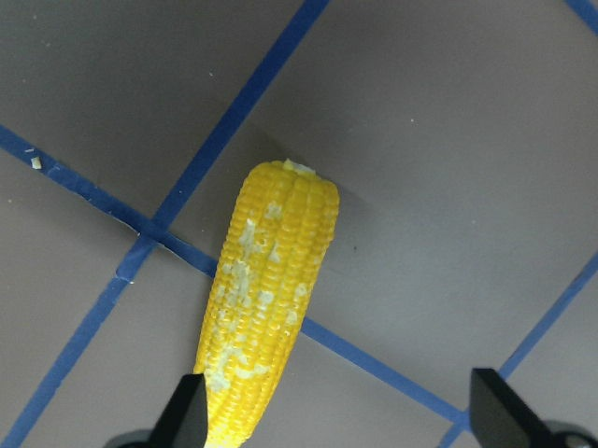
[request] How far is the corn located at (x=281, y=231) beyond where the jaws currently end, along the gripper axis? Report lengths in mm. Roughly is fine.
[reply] In the pointing direction, the distance still to close between the jaws and the corn is 41 millimeters.
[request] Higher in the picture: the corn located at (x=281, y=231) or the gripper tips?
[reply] In the picture, the corn located at (x=281, y=231) appears higher than the gripper tips.
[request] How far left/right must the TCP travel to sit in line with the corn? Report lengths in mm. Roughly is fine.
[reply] With respect to the gripper tips, the lateral displacement of the corn is 22 millimeters left.
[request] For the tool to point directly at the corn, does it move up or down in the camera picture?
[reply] In the camera picture, the jaws need to travel toward the corn by going up.
